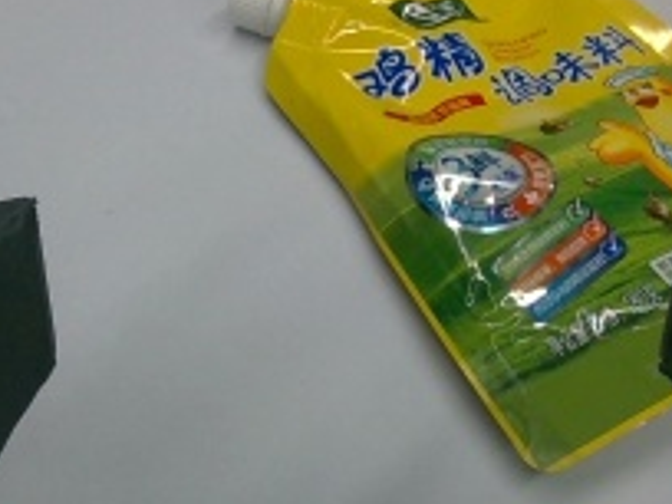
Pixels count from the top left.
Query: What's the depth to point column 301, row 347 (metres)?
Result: Point column 301, row 347 sits about 0.191 m away.
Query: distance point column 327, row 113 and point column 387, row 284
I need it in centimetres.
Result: About 6.1 cm, straight-line.
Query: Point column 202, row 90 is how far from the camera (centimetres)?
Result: Around 24.8 cm.
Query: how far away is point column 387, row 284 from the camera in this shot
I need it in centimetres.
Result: It's roughly 20.5 cm from the lens.
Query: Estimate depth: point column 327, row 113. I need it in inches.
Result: I'd say 9.0 in.
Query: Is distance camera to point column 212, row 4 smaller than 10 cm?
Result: No
